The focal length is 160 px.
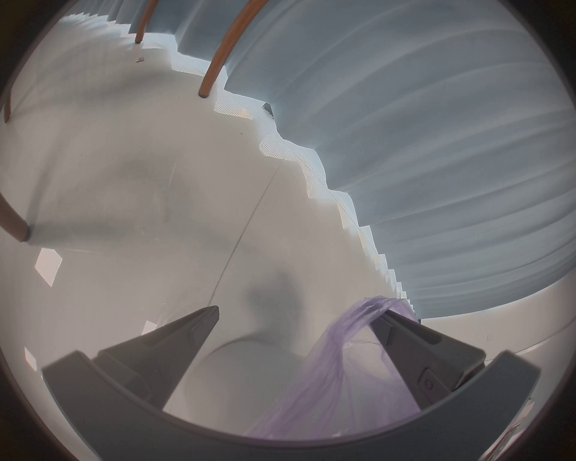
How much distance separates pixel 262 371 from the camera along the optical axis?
0.199m

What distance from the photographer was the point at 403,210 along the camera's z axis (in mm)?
440

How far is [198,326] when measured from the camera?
66 mm

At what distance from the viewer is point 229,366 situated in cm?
17.5

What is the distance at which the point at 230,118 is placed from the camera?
0.991 ft

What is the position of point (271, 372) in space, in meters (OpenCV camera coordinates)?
(-0.028, 0.238, 0.205)

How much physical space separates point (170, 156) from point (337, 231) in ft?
1.520

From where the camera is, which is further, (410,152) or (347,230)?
(347,230)

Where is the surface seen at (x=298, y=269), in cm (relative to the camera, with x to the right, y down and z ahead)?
(2.2, 8.0, 32.5)

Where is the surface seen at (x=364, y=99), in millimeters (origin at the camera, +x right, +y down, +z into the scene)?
(179, -309, 275)

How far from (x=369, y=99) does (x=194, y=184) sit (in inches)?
16.59

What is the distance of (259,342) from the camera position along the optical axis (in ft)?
0.723

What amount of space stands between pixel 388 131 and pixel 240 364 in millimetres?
561

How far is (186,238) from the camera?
19.8 cm

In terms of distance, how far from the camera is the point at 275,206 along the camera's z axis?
1.071 feet

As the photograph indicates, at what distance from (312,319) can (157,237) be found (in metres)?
0.332

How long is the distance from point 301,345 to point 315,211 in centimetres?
32.5

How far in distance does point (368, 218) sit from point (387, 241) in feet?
0.580

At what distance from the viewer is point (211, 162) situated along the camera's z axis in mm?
250

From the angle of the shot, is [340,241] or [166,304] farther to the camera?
[340,241]

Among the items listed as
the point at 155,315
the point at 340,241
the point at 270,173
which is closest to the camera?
the point at 155,315

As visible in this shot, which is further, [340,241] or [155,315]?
[340,241]

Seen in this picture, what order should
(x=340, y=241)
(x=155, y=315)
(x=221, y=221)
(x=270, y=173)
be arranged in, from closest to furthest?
(x=155, y=315) → (x=221, y=221) → (x=270, y=173) → (x=340, y=241)
